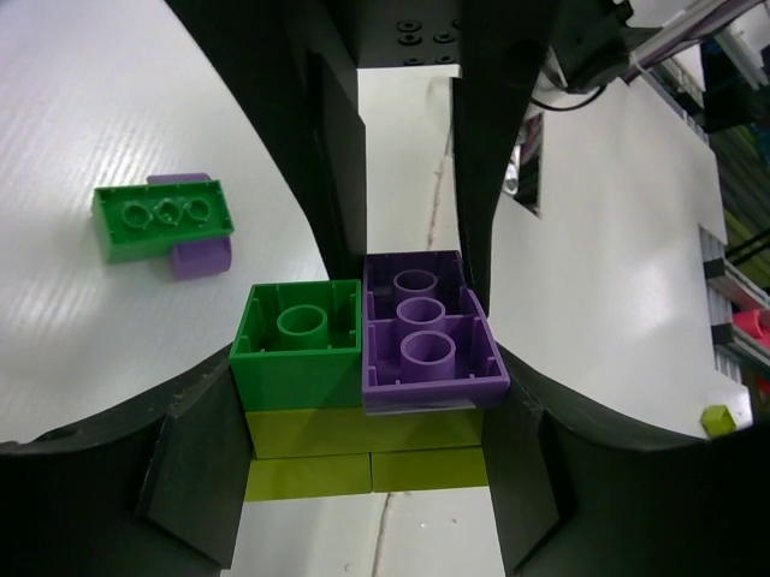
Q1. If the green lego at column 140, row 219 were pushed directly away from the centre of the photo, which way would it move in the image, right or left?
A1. left

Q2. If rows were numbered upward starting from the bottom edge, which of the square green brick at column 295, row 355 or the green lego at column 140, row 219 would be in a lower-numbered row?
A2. the square green brick

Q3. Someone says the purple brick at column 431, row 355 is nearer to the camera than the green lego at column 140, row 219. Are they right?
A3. yes

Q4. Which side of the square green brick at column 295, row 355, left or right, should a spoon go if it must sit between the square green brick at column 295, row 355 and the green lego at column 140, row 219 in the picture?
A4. left

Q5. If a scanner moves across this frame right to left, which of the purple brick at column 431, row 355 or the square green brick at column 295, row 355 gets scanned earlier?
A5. the purple brick

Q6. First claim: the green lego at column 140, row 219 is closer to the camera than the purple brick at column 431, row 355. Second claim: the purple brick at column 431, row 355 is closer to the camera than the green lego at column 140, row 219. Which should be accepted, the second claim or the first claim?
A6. the second claim

